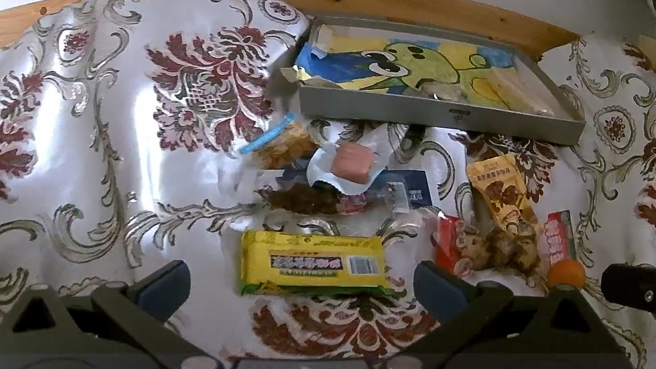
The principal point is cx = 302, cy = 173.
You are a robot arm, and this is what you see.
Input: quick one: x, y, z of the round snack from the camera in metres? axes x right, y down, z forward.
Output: [0.221, 0.077, 0.222]
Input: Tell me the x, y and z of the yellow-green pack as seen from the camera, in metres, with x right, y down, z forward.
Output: [-0.016, 0.059, 0.240]
